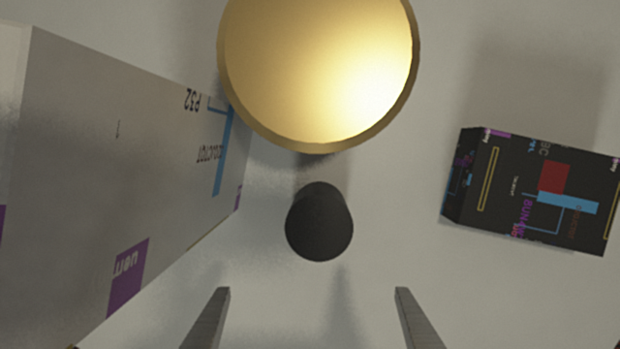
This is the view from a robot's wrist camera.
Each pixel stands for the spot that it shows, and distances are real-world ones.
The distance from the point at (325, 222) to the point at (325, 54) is 0.085 m.
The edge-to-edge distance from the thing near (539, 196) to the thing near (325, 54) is 0.053 m.
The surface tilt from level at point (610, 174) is 0 degrees.
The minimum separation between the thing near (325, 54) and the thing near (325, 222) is 0.021 m.
